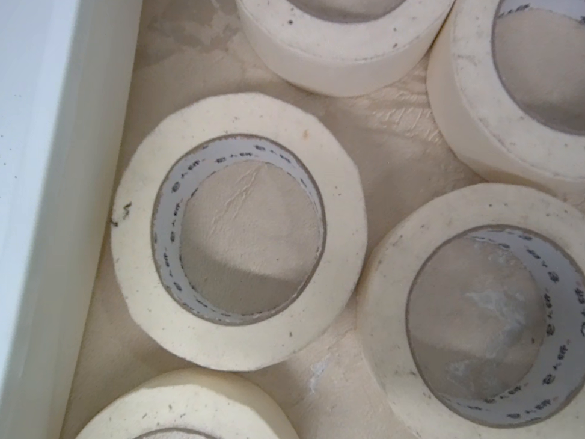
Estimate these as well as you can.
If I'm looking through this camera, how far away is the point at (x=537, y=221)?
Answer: Roughly 0.179 metres
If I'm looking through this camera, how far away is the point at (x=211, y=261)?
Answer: Roughly 0.218 metres
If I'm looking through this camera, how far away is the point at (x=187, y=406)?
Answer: Roughly 0.172 metres
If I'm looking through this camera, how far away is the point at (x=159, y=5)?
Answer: Roughly 0.240 metres
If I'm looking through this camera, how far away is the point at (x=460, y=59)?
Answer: Roughly 0.190 metres
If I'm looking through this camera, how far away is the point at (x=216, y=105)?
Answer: Roughly 0.192 metres
